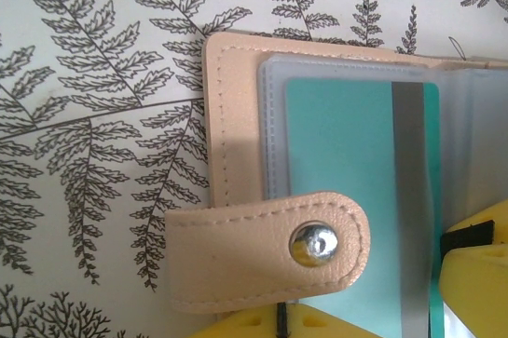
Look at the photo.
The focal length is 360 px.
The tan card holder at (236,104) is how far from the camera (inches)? 3in
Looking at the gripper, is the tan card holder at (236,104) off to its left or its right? Left
